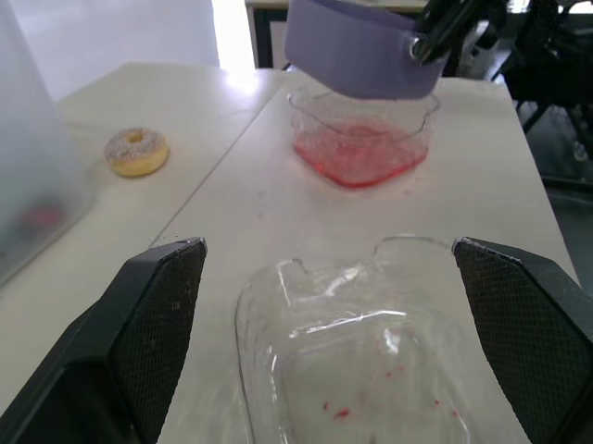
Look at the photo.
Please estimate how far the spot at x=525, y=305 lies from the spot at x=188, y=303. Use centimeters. Somewhere around 7.1 centimeters.
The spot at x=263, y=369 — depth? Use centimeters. The depth is 25.2 centimeters.
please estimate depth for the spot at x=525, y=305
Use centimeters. Estimated at 7.0 centimeters.
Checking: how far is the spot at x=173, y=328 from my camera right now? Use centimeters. It's roughly 7.5 centimeters from the lens.
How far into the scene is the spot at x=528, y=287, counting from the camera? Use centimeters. Estimated at 6.9 centimeters.
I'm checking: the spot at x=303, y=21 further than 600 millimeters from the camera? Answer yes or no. no
